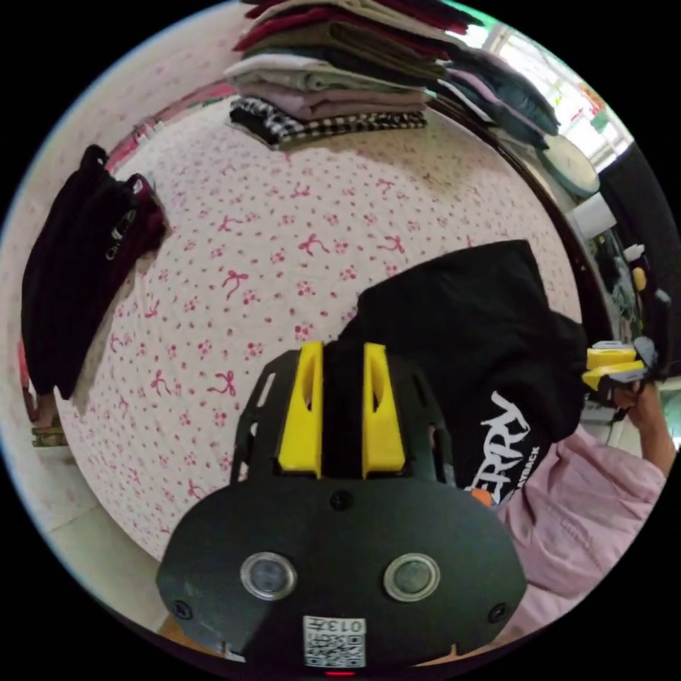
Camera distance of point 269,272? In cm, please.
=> ~18.6 centimetres
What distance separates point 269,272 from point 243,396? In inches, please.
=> ~4.9 inches
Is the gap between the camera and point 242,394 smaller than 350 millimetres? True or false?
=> true
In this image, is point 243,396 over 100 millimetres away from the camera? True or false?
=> true
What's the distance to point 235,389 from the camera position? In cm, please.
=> ~16.7 centimetres
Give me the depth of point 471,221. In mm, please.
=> ~222 millimetres
